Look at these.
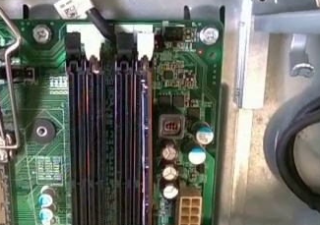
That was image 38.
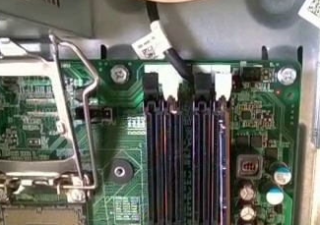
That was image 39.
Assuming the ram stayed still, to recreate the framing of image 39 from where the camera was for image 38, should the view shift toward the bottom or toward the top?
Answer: Toward the top.
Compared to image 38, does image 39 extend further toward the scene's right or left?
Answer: Left.
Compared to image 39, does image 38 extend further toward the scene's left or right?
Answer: Right.
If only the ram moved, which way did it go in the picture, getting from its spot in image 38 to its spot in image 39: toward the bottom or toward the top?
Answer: Toward the bottom.
